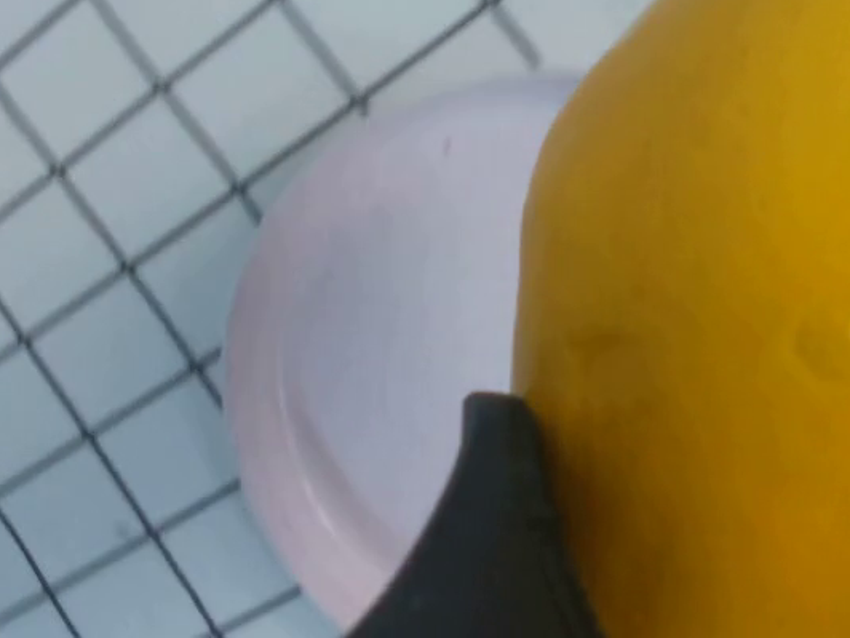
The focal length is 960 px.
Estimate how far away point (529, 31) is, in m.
0.257
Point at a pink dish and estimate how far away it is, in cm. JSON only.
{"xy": [374, 400], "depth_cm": 28.5}
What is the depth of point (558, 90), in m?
0.246
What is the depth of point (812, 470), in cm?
8.8
